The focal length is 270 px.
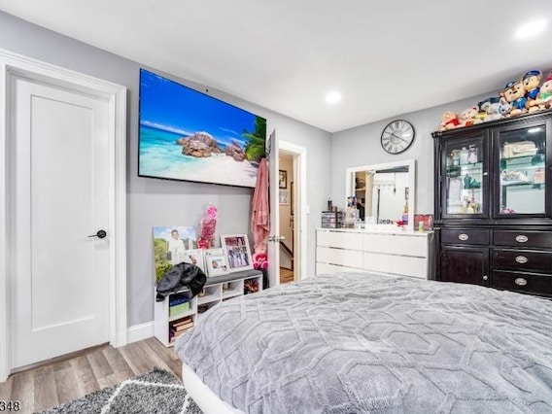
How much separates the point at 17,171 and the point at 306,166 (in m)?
3.06

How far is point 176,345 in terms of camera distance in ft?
4.53

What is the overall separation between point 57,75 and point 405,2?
248cm

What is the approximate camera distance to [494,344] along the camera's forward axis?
906mm

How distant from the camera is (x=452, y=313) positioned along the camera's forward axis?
3.86ft

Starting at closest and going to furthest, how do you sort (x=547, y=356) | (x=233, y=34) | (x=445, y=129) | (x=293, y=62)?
(x=547, y=356) → (x=233, y=34) → (x=293, y=62) → (x=445, y=129)

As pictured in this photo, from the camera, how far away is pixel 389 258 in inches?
127

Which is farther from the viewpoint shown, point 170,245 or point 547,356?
point 170,245

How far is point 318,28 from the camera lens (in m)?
1.93

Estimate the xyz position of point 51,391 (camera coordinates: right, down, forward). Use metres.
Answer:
(-1.42, 1.16, 1.72)

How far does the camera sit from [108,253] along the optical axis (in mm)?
2327

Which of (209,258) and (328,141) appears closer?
(209,258)

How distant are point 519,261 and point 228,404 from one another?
2.70m

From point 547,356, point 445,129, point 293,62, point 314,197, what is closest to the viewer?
point 547,356

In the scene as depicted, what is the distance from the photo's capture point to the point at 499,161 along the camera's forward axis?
2528mm

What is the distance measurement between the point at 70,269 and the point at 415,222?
3629 mm

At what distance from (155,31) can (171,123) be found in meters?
0.72

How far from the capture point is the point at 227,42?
211cm

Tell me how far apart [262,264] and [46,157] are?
215cm

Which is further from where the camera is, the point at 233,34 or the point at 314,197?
the point at 314,197

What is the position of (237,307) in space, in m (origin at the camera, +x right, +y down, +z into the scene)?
(-0.19, 0.49, 1.31)

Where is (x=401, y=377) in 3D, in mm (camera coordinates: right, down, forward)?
(351, 476, 748)

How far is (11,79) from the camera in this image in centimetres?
192
